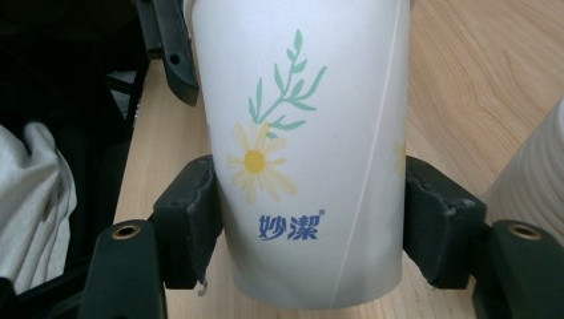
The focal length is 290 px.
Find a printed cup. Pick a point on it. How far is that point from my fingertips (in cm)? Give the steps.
Where the fingertips would meet: at (304, 176), depth: about 11.2 cm
Printed cup: at (302, 59), depth: about 6.3 cm
Ahead = object depth - fingertip depth = 6.3 - 11.2 = -4.9 cm
Right of the fingertips: about -0.4 cm
Down from the fingertips: about -2.8 cm
Total distance = sqrt(ahead^2 + right^2 + down^2) = sqrt((-4.9)^2 + (-0.4)^2 + (-2.8)^2) = 5.7 cm
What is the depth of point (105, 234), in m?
0.065
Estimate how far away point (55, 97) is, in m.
0.335
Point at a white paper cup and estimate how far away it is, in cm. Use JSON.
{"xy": [526, 192], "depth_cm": 10.8}
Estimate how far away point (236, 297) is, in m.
0.181
